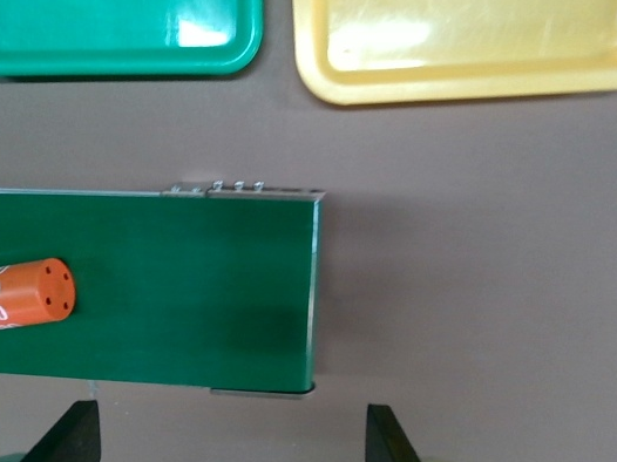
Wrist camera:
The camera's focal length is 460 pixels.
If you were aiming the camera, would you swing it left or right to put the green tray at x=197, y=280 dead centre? left
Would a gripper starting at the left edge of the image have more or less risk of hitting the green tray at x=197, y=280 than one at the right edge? more
